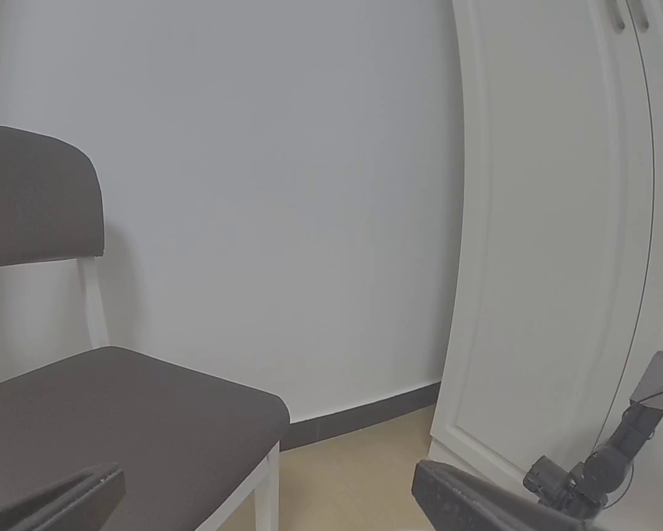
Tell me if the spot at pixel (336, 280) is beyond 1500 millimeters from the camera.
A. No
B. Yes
A. No
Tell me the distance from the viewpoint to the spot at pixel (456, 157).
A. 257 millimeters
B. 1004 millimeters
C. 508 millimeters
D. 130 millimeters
B. 1004 millimeters
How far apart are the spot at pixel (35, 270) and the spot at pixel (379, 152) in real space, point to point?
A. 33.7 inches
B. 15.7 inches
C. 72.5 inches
A. 33.7 inches
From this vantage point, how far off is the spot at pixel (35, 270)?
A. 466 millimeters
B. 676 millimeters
A. 466 millimeters
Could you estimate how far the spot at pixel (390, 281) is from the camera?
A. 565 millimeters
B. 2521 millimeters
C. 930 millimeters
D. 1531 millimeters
C. 930 millimeters
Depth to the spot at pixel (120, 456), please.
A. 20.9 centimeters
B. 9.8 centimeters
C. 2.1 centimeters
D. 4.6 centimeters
A. 20.9 centimeters
